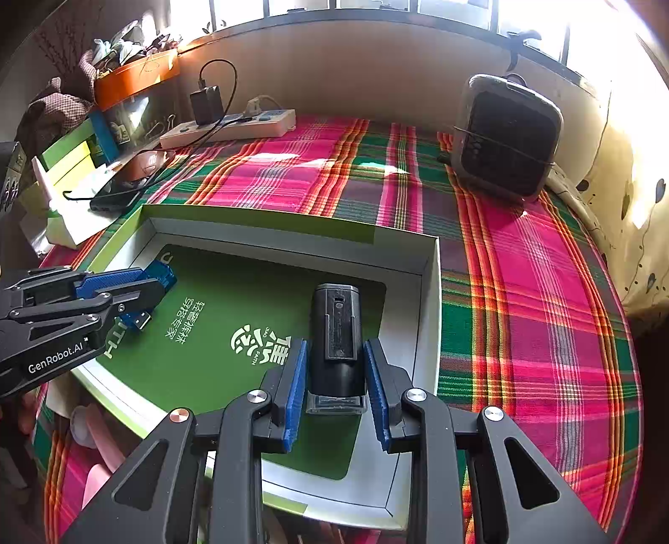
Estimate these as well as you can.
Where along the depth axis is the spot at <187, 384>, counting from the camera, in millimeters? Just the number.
121
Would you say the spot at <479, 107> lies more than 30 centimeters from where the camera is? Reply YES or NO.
NO
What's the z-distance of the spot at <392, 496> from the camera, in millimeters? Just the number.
85
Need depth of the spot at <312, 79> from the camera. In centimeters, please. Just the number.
39.3
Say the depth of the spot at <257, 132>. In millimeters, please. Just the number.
338
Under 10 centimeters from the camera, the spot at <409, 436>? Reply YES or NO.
YES
